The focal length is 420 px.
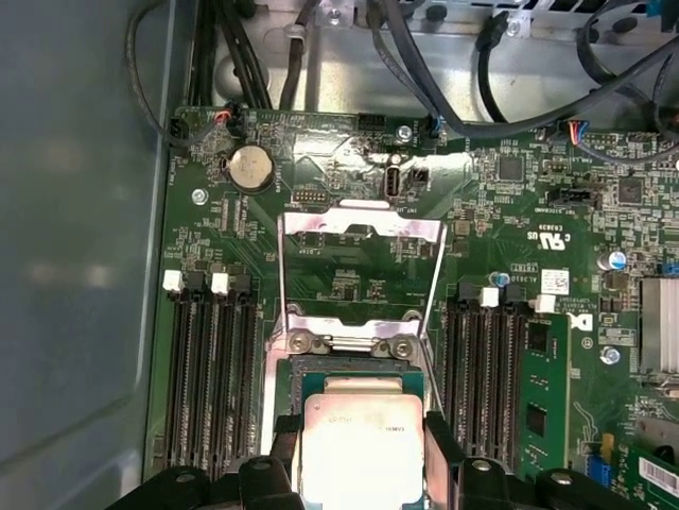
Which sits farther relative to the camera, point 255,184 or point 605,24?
point 605,24

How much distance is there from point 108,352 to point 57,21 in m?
0.11

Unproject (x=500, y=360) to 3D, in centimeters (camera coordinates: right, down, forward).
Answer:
(7.3, 4.6, 18.9)

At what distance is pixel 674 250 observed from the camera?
197 mm

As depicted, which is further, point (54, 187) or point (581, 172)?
point (581, 172)

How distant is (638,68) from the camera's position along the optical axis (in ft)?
0.60

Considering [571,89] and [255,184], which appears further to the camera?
[571,89]

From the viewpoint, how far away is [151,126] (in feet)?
0.60

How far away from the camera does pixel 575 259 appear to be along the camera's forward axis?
0.20 m

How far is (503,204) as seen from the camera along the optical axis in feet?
0.65

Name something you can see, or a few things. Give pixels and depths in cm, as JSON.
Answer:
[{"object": "green motherboard", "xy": [213, 211], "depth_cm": 19.7}, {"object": "thin silver-grey cpu cover", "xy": [360, 215], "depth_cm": 14.9}]

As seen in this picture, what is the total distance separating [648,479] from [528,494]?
0.303ft

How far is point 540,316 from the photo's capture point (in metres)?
0.18

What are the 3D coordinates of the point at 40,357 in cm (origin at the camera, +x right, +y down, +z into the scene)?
(-8.7, 2.9, 12.2)

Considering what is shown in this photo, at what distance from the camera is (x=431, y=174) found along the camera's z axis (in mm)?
199

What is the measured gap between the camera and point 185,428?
0.617 ft

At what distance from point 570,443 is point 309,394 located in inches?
5.07

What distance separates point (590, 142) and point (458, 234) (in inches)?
3.14
